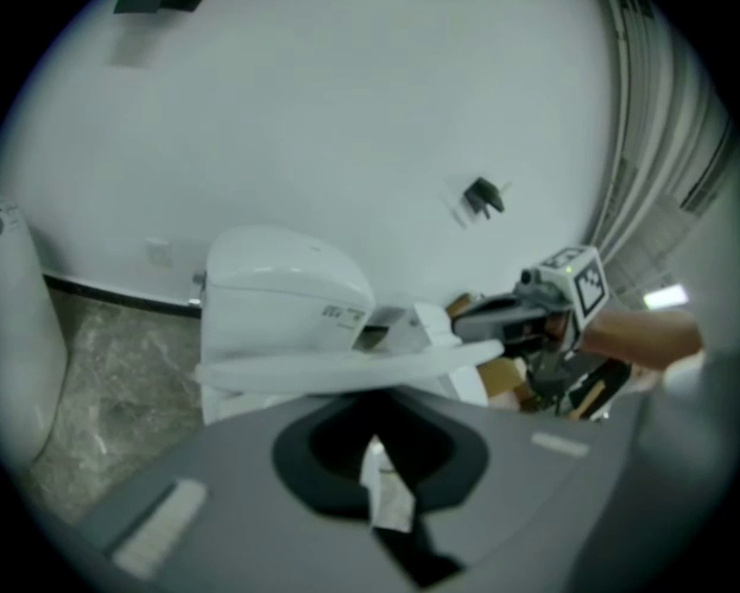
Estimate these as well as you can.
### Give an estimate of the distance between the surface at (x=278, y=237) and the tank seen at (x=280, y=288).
Just about 114 mm.

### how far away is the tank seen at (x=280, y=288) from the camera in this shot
I'd estimate 304 mm.

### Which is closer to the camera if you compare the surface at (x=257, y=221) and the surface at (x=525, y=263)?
The surface at (x=257, y=221) is closer to the camera.

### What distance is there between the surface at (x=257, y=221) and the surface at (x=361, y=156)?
Estimated: 352 mm.

